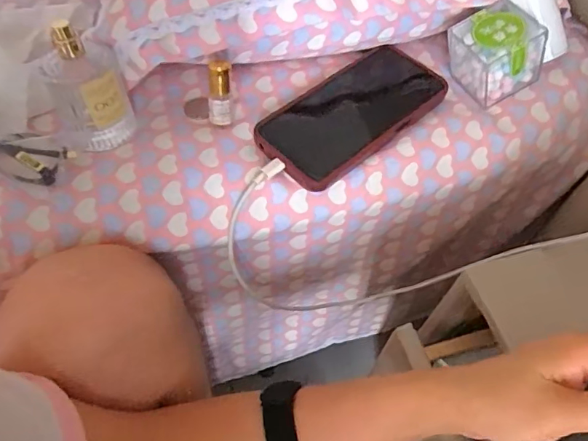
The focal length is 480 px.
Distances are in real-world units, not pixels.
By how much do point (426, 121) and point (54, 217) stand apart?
29.8 cm

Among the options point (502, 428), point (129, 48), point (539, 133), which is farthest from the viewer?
point (539, 133)

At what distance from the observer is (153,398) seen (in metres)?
0.332

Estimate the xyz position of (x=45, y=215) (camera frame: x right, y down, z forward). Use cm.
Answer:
(-17.6, -0.4, 33.9)

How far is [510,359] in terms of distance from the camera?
0.275 m

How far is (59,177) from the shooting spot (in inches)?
13.70

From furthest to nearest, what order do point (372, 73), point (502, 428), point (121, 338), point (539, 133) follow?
point (372, 73), point (539, 133), point (121, 338), point (502, 428)

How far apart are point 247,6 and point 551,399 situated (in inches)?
12.93

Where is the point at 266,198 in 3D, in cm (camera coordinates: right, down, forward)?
(-2.1, -1.7, 36.8)

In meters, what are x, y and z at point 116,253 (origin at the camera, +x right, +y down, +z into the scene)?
(-0.126, 0.023, 0.339)

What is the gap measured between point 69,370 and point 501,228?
0.417m

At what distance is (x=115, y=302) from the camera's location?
11.79 inches

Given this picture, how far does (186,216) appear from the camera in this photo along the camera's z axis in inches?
14.29

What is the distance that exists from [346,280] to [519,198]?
0.187 m

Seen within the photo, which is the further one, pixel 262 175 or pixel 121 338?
pixel 262 175

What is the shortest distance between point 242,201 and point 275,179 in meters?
0.030

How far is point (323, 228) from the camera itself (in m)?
0.394

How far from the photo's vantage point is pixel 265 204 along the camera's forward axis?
1.213 feet

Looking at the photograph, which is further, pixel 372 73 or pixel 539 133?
pixel 372 73

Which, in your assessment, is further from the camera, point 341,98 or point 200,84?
point 341,98

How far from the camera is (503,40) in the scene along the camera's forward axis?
38.4cm

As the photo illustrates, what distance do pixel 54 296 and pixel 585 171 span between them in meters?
0.457

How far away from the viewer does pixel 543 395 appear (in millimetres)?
251
